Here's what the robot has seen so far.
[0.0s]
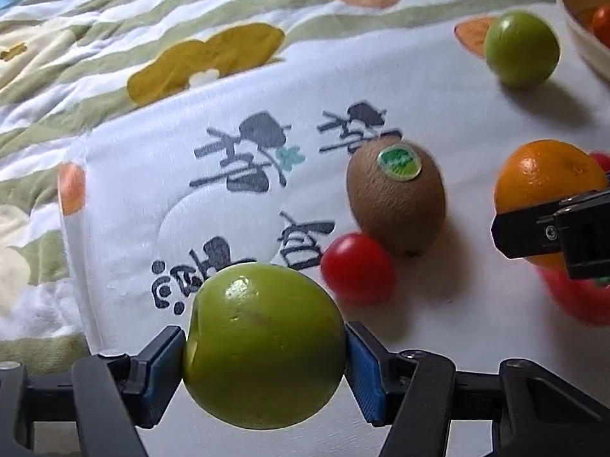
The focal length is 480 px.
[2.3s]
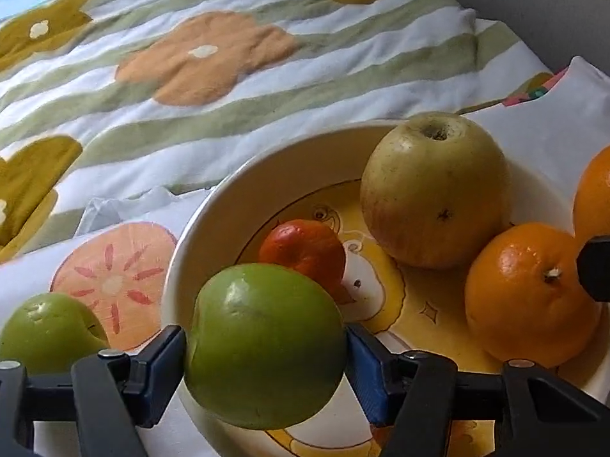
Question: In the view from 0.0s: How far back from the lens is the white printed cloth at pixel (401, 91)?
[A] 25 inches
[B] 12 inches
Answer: [B] 12 inches

